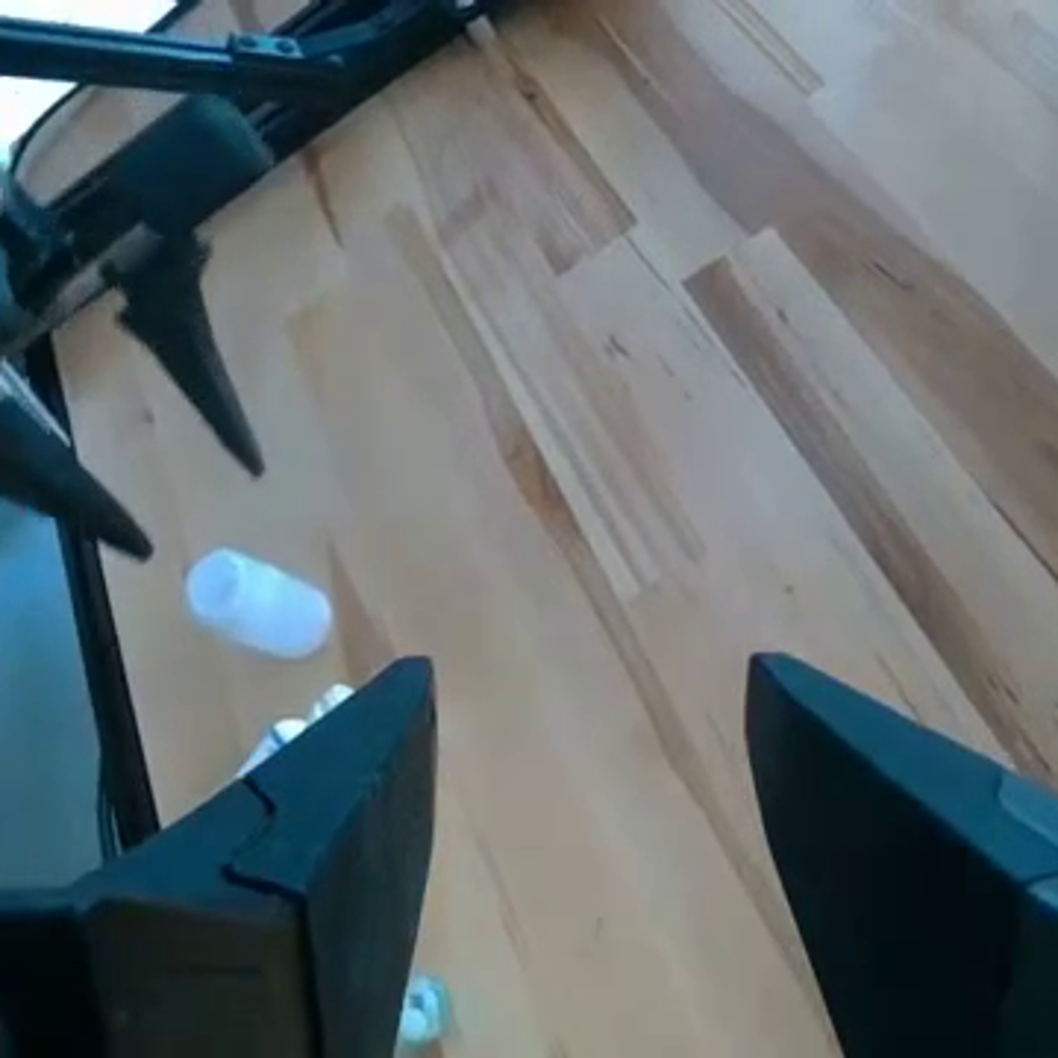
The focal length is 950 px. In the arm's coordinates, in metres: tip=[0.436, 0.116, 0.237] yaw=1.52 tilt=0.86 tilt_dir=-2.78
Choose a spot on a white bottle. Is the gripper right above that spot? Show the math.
White bottle: at (251, 601)
Going straight down, the gripper lands at: (857, 854)
Offset right in the picture: about -0.204 m
Offset up in the picture: about 0.094 m
Picture right, in the arm's axes = (cos(yaw), sin(yaw)) = (cos(1.52), sin(1.52)) = (0.051, 0.999)
Picture up, in the arm's axes = (-sin(yaw), cos(yaw)) = (-0.999, 0.051)
Move = offset right * picture right + offset up * picture up = -0.204 * (0.051, 0.999) + 0.094 * (-0.999, 0.051) = (-0.104, -0.199) m
New position = tip + move = (0.436, 0.116) + (-0.104, -0.199) = (0.332, -0.083) m
Length of the move = sqrt((-0.104)^2 + (-0.199)^2) = 0.225 m
Lined up (within 0.02 m)? 0.225 >= 0.02, so no
